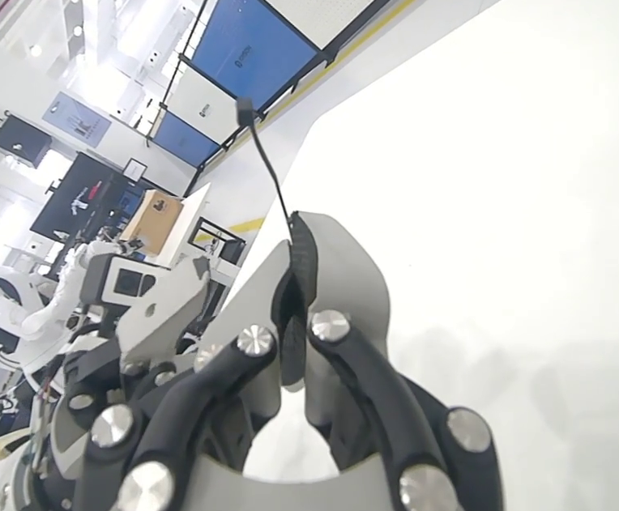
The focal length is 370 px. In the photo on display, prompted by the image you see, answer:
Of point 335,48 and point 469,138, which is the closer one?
point 469,138

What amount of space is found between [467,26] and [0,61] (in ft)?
15.408

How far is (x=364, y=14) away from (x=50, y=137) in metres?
3.567

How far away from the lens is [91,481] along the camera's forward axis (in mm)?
66

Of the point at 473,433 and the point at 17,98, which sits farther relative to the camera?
the point at 17,98

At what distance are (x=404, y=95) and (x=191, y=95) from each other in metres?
3.924

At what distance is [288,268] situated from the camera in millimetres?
117

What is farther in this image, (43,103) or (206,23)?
(43,103)

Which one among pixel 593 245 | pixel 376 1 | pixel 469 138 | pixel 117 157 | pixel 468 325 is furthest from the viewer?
pixel 117 157

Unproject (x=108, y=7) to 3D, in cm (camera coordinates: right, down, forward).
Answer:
(-259.5, -322.3, 459.3)

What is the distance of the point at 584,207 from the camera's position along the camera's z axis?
0.205 m

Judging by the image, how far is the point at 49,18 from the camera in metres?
4.489

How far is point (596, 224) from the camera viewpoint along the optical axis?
0.196 m

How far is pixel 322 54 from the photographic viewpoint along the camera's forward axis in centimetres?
281.9

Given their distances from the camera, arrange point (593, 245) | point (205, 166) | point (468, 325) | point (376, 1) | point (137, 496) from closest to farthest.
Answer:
point (137, 496) → point (593, 245) → point (468, 325) → point (376, 1) → point (205, 166)

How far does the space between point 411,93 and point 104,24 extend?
5811mm

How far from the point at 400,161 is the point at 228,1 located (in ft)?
9.884

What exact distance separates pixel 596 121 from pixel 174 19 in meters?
5.878

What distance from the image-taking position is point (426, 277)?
0.933 feet

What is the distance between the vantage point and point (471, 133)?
30.9 cm

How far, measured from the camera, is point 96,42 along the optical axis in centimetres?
470.0

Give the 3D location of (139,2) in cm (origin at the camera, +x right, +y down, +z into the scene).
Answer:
(-223.8, -337.2, 467.9)

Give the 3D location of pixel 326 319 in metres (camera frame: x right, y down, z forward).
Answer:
(0.004, 0.015, 0.090)
